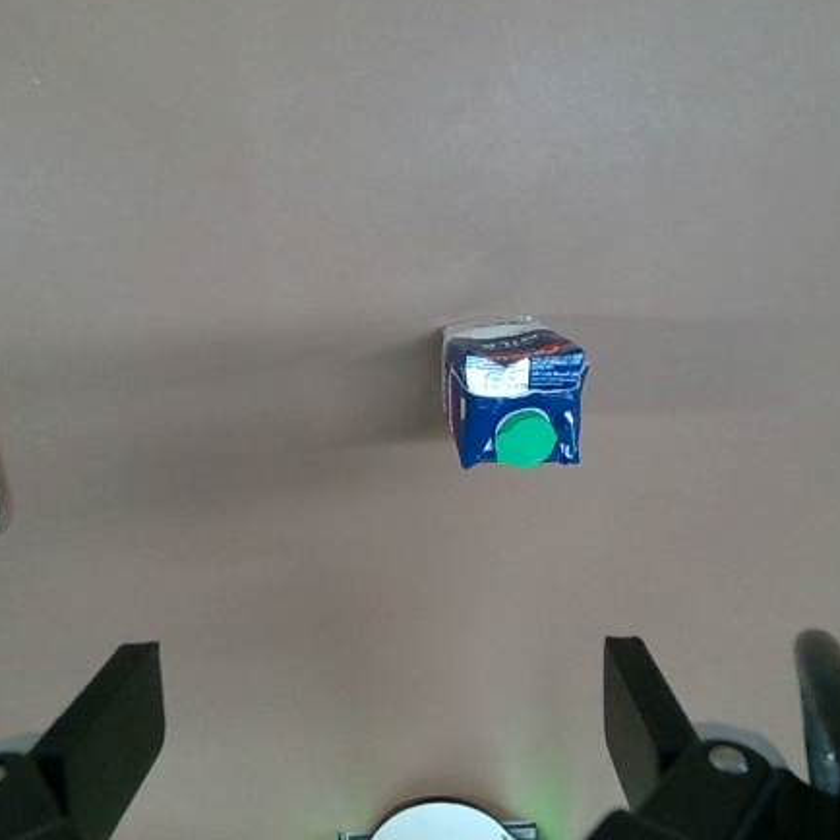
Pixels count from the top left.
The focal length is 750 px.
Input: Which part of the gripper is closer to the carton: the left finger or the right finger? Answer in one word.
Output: Right
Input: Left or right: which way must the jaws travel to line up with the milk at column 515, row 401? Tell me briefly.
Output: Easy: right.
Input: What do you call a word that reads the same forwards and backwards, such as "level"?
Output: A palindrome
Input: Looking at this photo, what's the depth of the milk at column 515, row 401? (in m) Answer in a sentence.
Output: The depth is 0.393 m.
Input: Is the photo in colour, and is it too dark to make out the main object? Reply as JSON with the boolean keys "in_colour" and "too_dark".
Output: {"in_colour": true, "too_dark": false}
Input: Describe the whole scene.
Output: A blue carton with a green cap stands on a plain greyish-beige surface, casting soft shadows to either side. The dark fingers of a gripper reach in from the bottom corners, and part of a round white object shows at the bottom edge.
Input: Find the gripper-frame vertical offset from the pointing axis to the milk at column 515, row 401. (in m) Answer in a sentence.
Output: Shift 0.021 m up to line up.
